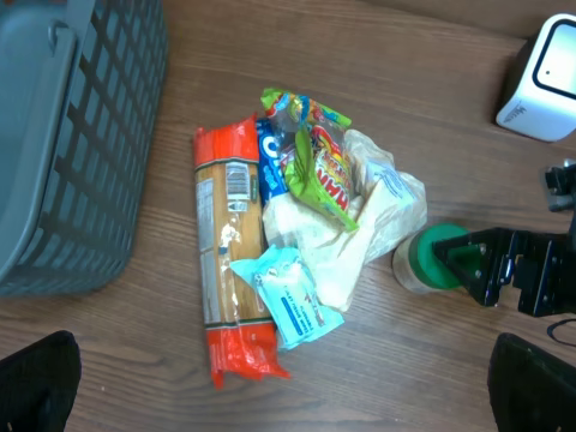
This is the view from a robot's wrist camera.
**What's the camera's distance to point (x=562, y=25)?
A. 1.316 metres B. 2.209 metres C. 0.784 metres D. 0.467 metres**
D

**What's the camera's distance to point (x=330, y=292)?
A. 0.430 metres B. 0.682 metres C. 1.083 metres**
A

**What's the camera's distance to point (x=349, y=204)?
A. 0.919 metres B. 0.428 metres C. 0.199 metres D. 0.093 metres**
B

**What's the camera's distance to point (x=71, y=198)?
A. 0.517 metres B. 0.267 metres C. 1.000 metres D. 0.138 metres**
B

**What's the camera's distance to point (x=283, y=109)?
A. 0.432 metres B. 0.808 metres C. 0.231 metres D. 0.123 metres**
A

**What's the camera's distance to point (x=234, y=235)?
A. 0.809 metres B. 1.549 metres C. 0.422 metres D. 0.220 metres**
C

